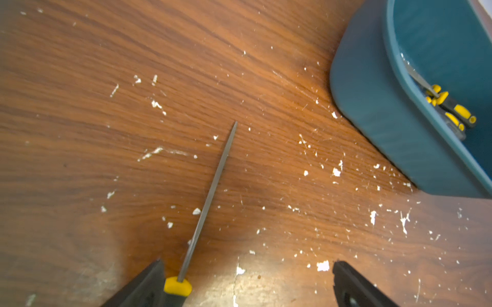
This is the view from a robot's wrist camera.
From the camera's perspective on the wrist, up or down to point at the shallow teal-blue plastic storage box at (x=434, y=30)?
Answer: up
how far till the fingertips are even with the shallow teal-blue plastic storage box
Answer: 196 millimetres
From the jaws, how far left or right is the shallow teal-blue plastic storage box?
Answer: 228 millimetres to the right
